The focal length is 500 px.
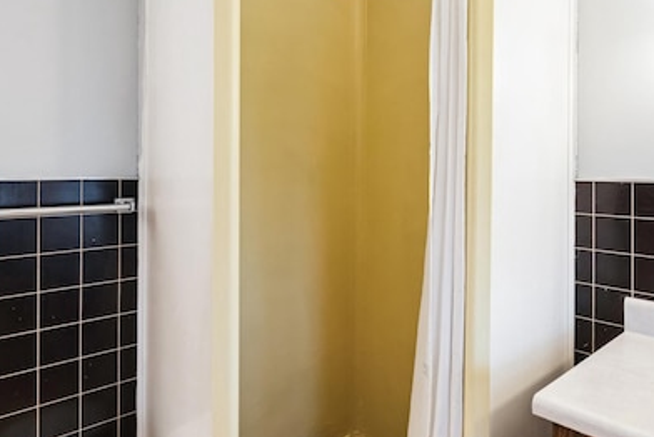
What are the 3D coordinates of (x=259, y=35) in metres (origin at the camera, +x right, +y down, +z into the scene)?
(-0.25, -0.69, 1.85)

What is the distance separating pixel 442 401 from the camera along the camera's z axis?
1.32 m

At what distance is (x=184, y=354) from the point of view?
144cm

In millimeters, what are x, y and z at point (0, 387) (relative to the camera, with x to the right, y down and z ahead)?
(-886, 455, 1464)

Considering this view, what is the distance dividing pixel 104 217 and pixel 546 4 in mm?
1456

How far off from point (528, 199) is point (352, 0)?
1285 mm

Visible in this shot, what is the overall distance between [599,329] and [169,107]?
4.72ft

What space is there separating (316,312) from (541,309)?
39.1 inches

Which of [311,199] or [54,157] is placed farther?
[311,199]

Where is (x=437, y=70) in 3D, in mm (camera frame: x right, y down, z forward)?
(304, -405, 1317)

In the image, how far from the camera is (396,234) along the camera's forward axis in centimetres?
207

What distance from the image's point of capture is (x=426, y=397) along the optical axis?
1.37 m

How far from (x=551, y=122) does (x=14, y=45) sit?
5.03ft

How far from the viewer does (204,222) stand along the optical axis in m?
1.29

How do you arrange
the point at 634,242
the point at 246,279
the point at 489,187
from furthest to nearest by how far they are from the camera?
1. the point at 246,279
2. the point at 634,242
3. the point at 489,187

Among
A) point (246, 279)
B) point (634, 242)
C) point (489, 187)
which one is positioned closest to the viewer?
point (489, 187)

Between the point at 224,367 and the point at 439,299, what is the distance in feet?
1.86

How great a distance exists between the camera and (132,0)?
1.57 metres

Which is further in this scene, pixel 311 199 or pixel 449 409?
pixel 311 199

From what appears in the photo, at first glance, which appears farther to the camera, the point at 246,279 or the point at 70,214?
the point at 246,279

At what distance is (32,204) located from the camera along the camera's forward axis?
146 cm

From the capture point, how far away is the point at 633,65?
136cm

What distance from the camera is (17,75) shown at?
1.42 metres
